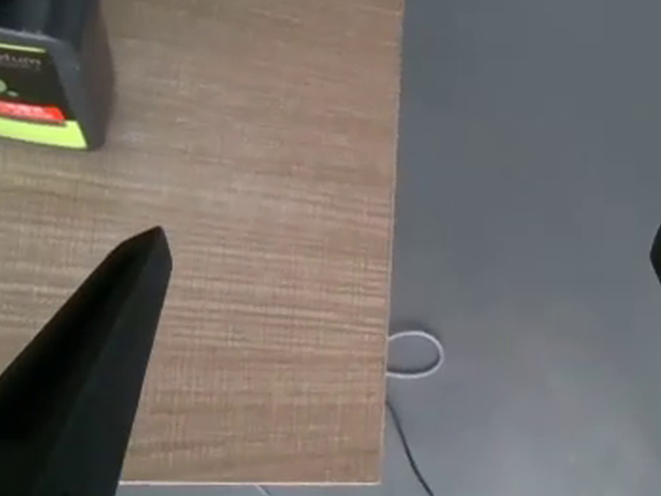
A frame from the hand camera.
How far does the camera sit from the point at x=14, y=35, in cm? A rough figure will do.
19 cm
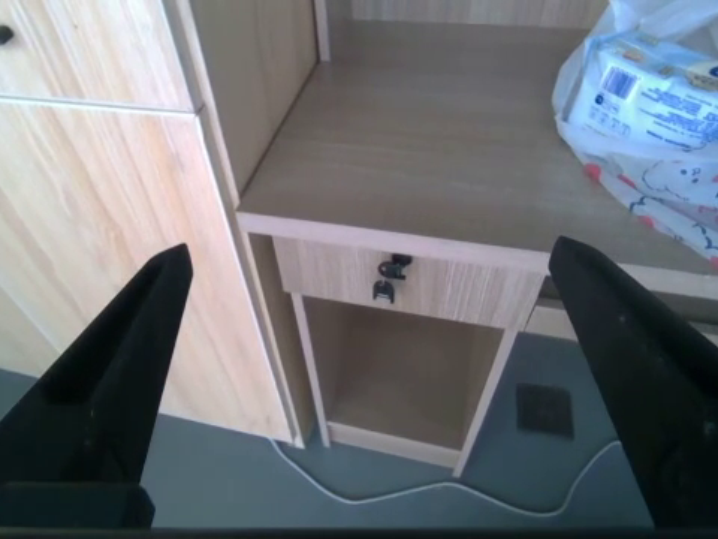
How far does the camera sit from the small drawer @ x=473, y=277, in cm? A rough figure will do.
52 cm
